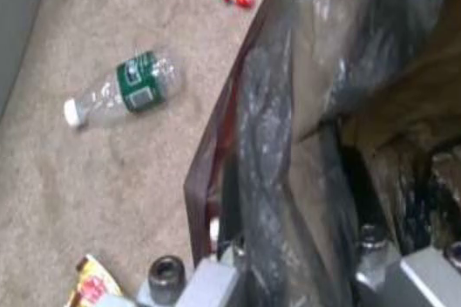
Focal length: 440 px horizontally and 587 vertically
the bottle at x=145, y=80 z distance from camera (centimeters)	68.0
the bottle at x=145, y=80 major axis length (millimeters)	188
